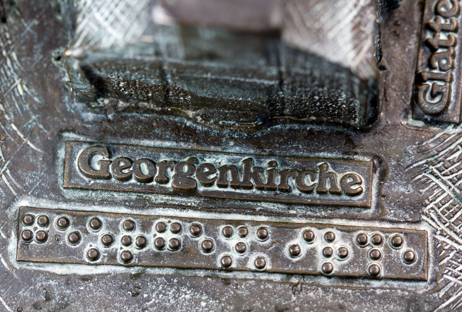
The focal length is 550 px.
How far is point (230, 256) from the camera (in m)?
0.10
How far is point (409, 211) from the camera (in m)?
0.10
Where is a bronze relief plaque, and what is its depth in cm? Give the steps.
Position in the image: (218, 173)
Opposite edges: (65, 164), (370, 185)
Size in the image = √((370 - 65)² + (185 - 164)²) = 306 px
True size ≈ 5.6 cm
Distance from the camera = focal length · true size / size in the image = 550 · 5.6 / 306 = 10.1 cm
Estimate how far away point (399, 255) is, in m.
0.10
